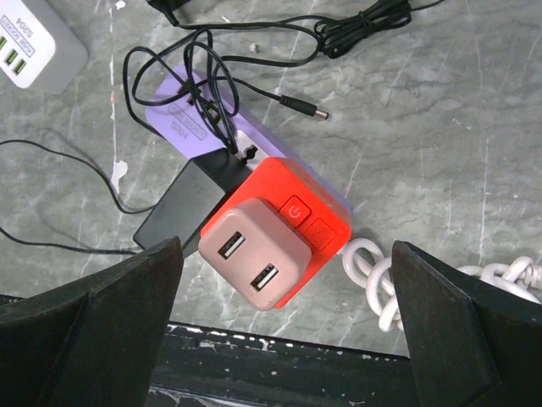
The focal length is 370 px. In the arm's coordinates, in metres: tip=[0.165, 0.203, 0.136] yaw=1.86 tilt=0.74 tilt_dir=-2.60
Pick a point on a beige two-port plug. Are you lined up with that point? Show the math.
Beige two-port plug: at (253, 264)
Spot straight below the gripper: (287, 247)
Error right in the image ≈ -0.012 m
Error up in the image ≈ -0.005 m
Image right, in the arm's axes = (cos(yaw), sin(yaw)) = (cos(1.86), sin(1.86)) = (-0.285, 0.958)
Image up, in the arm's axes = (-sin(yaw), cos(yaw)) = (-0.958, -0.285)
Move = error right · image right + error up · image up = -0.012 · (-0.285, 0.958) + (-0.005) · (-0.958, -0.285) = (0.008, -0.010) m
Goal = tip + move = (0.165, 0.203) + (0.008, -0.010) = (0.173, 0.193) m
Length of the move = √(0.008² + (-0.010)²) = 0.013 m
Lined up (within 0.02 m)? 0.013 < 0.02, so yes
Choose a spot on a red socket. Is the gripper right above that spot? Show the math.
Red socket: at (312, 216)
Spot straight below the gripper: (287, 247)
Error right in the image ≈ 0.004 m
Error up in the image ≈ 0.008 m
Image right, in the arm's axes = (cos(yaw), sin(yaw)) = (cos(1.86), sin(1.86)) = (-0.285, 0.958)
Image up, in the arm's axes = (-sin(yaw), cos(yaw)) = (-0.958, -0.285)
Move = error right · image right + error up · image up = 0.004 · (-0.285, 0.958) + 0.008 · (-0.958, -0.285) = (-0.009, 0.002) m
Goal = tip + move = (0.165, 0.203) + (-0.009, 0.002) = (0.156, 0.205) m
Length of the move = √((-0.009)² + 0.002²) = 0.009 m
Lined up (within 0.02 m)? 0.009 < 0.02, so yes
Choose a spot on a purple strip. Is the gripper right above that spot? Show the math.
Purple strip: at (181, 123)
Spot straight below the gripper: (287, 247)
Error right in the image ≈ -0.099 m
Error up in the image ≈ 0.056 m
Image right, in the arm's axes = (cos(yaw), sin(yaw)) = (cos(1.86), sin(1.86)) = (-0.285, 0.958)
Image up, in the arm's axes = (-sin(yaw), cos(yaw)) = (-0.958, -0.285)
Move = error right · image right + error up · image up = -0.099 · (-0.285, 0.958) + 0.056 · (-0.958, -0.285) = (-0.025, -0.111) m
Goal = tip + move = (0.165, 0.203) + (-0.025, -0.111) = (0.140, 0.092) m
Length of the move = √((-0.025)² + (-0.111)²) = 0.114 m
Lined up (within 0.02 m)? 0.114 ≥ 0.02, so no
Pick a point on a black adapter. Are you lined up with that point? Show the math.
Black adapter: at (179, 216)
Spot straight below the gripper: (287, 247)
Error right in the image ≈ -0.077 m
Error up in the image ≈ 0.001 m
Image right, in the arm's axes = (cos(yaw), sin(yaw)) = (cos(1.86), sin(1.86)) = (-0.285, 0.958)
Image up, in the arm's axes = (-sin(yaw), cos(yaw)) = (-0.958, -0.285)
Move = error right · image right + error up · image up = -0.077 · (-0.285, 0.958) + 0.001 · (-0.958, -0.285) = (0.021, -0.074) m
Goal = tip + move = (0.165, 0.203) + (0.021, -0.074) = (0.186, 0.129) m
Length of the move = √(0.021² + (-0.074)²) = 0.077 m
Lined up (within 0.02 m)? 0.077 ≥ 0.02, so no
